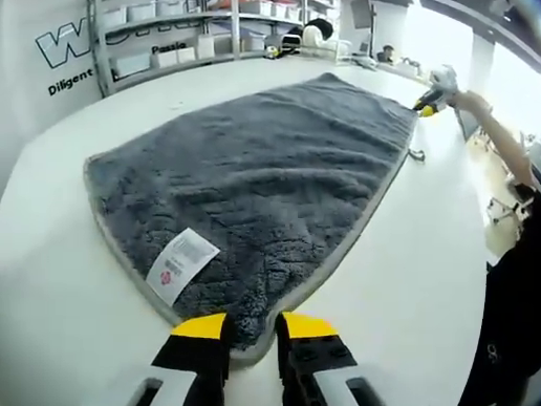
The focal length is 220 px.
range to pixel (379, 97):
52.2 centimetres
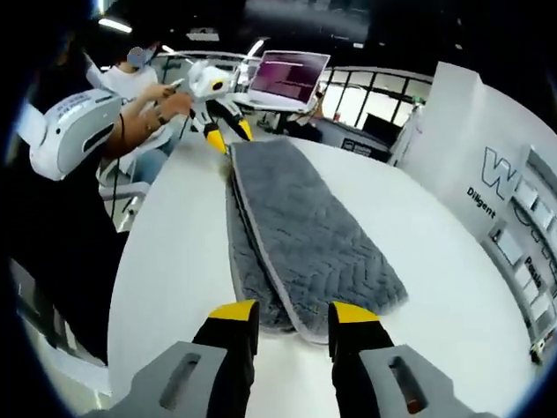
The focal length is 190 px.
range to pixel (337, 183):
44.6 centimetres
